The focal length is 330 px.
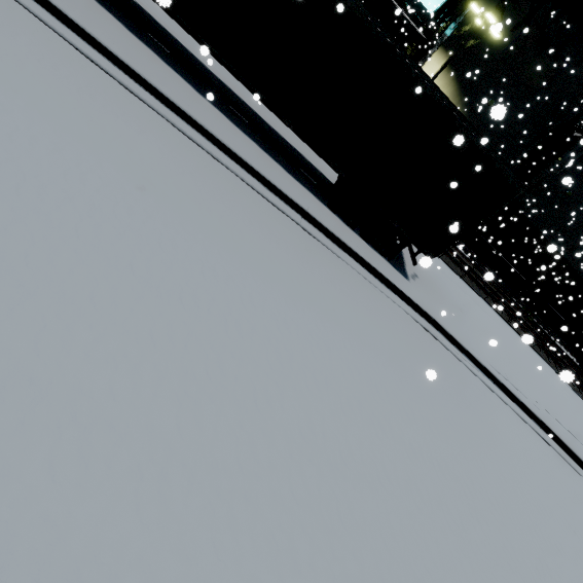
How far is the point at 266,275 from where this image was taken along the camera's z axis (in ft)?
17.6

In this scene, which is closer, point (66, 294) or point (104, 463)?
point (104, 463)

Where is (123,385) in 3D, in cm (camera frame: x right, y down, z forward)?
(-141, 79, 286)

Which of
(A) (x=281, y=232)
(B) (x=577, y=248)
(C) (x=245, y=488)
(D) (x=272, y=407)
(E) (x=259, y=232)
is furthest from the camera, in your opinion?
(B) (x=577, y=248)

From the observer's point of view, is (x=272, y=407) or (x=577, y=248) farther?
(x=577, y=248)

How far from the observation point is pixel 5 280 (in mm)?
2798

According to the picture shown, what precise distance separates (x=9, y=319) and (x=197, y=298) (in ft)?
5.76

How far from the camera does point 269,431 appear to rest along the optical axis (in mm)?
3484

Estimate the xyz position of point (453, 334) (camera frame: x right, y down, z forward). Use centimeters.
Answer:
(453, 119, 899)

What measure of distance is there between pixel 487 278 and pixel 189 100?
7340 millimetres

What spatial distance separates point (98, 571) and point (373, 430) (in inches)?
135

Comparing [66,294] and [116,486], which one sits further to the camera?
[66,294]

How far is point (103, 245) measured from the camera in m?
3.65

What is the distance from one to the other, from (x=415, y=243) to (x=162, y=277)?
284 inches

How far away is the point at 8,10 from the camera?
545 centimetres

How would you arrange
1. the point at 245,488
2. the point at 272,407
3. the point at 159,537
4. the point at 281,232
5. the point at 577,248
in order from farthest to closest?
the point at 577,248 > the point at 281,232 > the point at 272,407 > the point at 245,488 > the point at 159,537

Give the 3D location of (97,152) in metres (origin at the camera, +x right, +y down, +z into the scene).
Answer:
(-2.65, -1.90, 4.58)

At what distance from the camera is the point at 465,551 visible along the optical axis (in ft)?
13.8

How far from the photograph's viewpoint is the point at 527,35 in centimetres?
2105

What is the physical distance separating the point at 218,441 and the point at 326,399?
5.63 feet

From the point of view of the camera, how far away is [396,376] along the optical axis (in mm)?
5998

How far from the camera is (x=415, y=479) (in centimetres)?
450

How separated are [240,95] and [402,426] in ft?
35.1
